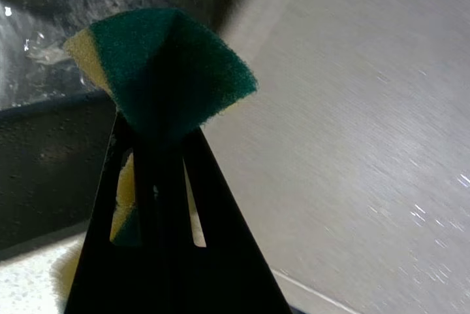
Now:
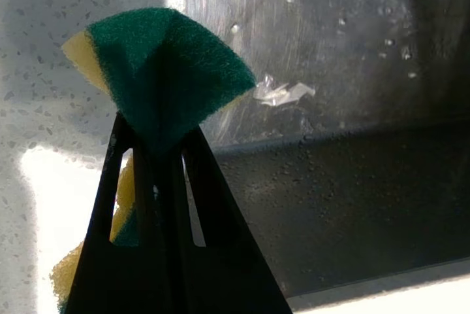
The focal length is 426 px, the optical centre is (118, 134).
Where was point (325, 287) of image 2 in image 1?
[73, 223]
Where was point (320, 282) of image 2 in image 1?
[70, 219]
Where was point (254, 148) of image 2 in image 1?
[36, 109]
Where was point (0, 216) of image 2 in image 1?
out of view
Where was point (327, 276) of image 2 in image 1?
[78, 213]
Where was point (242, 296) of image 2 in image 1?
on the gripper
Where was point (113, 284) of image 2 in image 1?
on the gripper
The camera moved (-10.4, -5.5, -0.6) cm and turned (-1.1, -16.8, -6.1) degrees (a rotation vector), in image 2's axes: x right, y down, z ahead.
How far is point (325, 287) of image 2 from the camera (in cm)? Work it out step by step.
Same point in image 1: (73, 223)
Lens distortion: small
With the camera's turn undone = (73, 223) rotated by (1.1, 16.8, 6.1) degrees = (190, 217)
Parallax in x = 190 − 325 = -135 px
Pixels from centre = 190 − 118 = 72 px
Depth = (focal length × move right − pixels from centre × move ahead) / parallax = (426 × (-10.4) − 72 × (-0.6)) / (-135) = (-4430.4 − (-43.2)) / (-135) = -4387.2 / (-135) = 32.5 cm
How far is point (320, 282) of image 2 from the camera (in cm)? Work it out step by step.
Same point in image 1: (70, 219)
Lens distortion: small
With the camera's turn undone = (70, 219) rotated by (1.1, 16.8, 6.1) degrees = (187, 212)
Parallax in x = 187 − 320 = -133 px
Pixels from centre = 187 − 118 = 69 px
Depth = (focal length × move right − pixels from centre × move ahead) / parallax = (426 × (-10.4) − 69 × (-0.6)) / (-133) = (-4430.4 − (-41.4)) / (-133) = -4389 / (-133) = 33.0 cm
